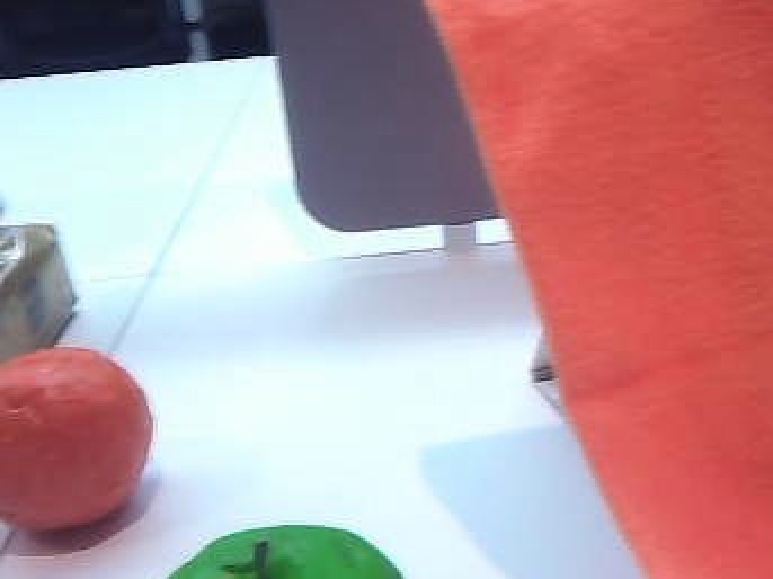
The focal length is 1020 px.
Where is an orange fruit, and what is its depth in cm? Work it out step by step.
Pixel: (55, 426)
Edges: (52, 348), (52, 528)
Size in pixels = 528 - 348 = 180 px
Physical size ≈ 7.0 cm
Depth = focal length · physical size / size in pixels = 1020 · 7.0 / 180 = 39.7 cm
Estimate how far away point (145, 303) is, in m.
0.626
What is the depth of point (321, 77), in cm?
61.0
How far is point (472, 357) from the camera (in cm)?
53.4
